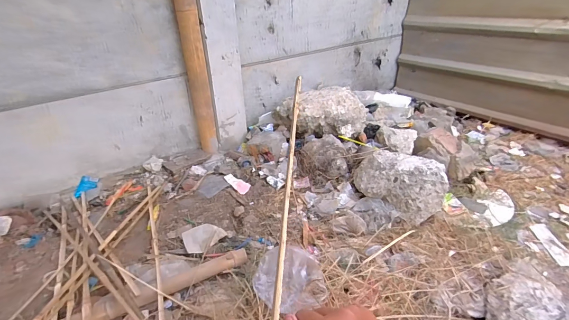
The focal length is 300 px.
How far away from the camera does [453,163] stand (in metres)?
1.298

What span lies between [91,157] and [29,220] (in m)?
0.324

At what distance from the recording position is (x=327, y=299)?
0.839 m

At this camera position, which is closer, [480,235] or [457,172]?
[480,235]

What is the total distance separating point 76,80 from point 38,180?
454 millimetres

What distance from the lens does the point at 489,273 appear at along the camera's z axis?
0.990 metres

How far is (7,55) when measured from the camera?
39.41 inches

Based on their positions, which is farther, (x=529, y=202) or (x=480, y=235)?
(x=529, y=202)

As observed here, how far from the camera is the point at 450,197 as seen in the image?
126.3cm

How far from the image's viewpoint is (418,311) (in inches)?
34.13

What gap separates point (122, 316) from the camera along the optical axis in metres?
0.859

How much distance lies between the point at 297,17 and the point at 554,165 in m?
1.462

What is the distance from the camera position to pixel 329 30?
5.705 feet

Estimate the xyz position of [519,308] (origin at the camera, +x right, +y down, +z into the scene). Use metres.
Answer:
(0.610, 0.386, 0.783)

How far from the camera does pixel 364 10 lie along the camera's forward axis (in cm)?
180.6

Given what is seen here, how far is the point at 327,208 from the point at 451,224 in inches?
19.02

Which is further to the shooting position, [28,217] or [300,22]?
[300,22]

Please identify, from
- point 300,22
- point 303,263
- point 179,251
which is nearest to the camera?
point 303,263

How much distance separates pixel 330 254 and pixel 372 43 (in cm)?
149.3

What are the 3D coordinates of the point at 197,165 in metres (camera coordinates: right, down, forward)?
(-0.427, 0.025, 1.475)

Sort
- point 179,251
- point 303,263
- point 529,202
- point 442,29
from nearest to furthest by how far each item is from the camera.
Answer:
point 303,263, point 179,251, point 529,202, point 442,29

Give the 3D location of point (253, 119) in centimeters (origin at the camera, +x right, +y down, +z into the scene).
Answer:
(-18.0, -23.4, 171.8)

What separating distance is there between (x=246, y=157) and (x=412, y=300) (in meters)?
0.981
